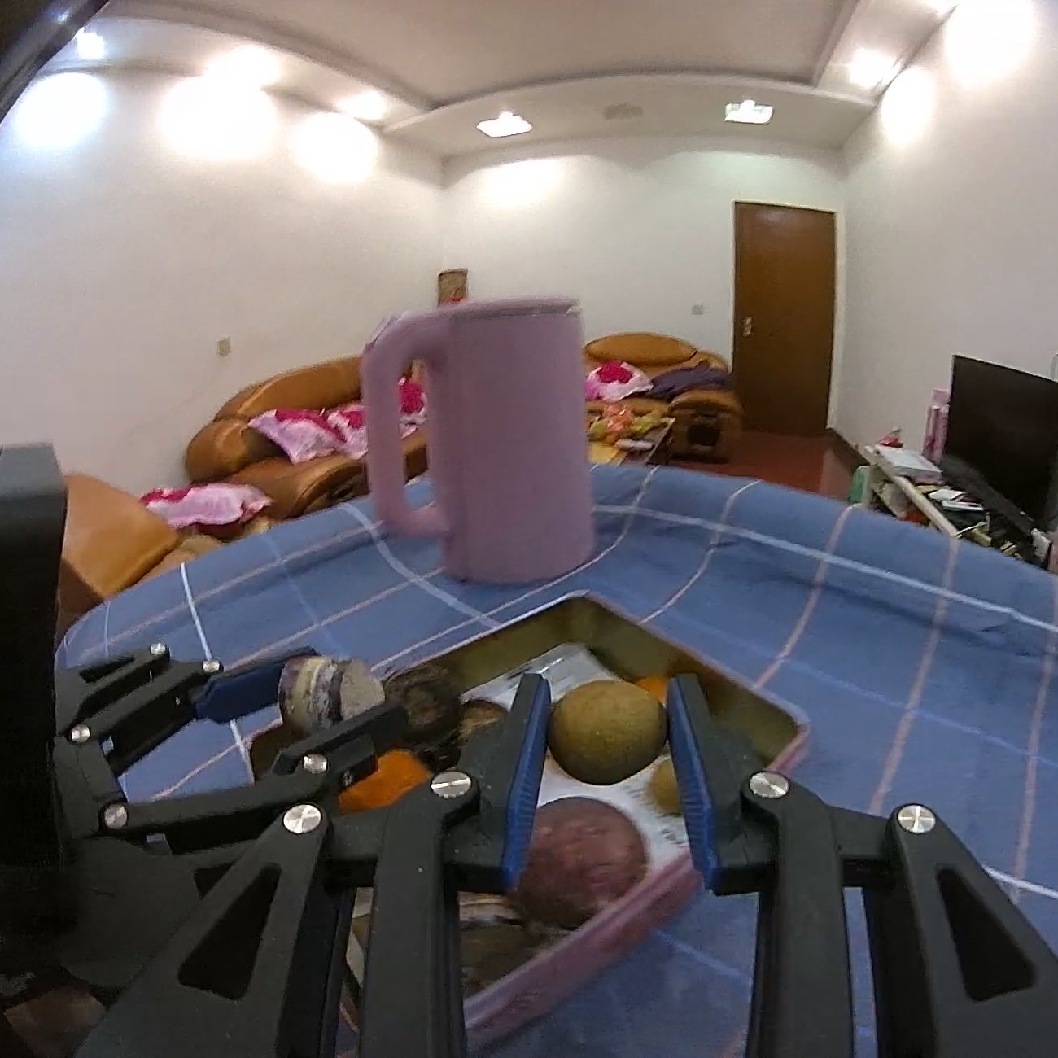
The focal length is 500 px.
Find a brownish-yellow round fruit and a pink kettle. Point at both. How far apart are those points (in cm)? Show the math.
Brownish-yellow round fruit: at (605, 729), depth ≈ 10.6 cm
Pink kettle: at (509, 512), depth ≈ 36.8 cm
Offset across the image ≈ 10.2 cm
Depth offset = 36.8 - 10.6 = 26.2 cm
Straight-line distance = sqrt(offset across the image^2 + depth offset^2) = sqrt(10.2^2 + 26.2^2) = 28.1 cm
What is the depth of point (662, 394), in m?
3.34
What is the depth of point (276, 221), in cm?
201.0
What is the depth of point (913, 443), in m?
2.37
